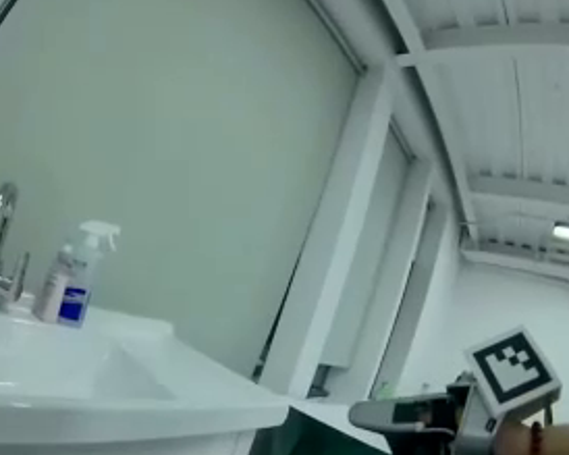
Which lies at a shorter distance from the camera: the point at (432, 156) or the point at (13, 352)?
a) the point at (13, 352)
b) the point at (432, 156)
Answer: a) the point at (13, 352)
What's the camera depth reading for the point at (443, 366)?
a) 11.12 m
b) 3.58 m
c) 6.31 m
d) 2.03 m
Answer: b) 3.58 m
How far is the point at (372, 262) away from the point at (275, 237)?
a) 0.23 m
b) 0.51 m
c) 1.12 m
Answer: c) 1.12 m
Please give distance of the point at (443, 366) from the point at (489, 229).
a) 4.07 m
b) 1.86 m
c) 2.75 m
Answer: b) 1.86 m
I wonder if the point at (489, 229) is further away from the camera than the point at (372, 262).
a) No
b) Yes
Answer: b) Yes
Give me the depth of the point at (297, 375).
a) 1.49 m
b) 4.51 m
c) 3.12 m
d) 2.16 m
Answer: a) 1.49 m
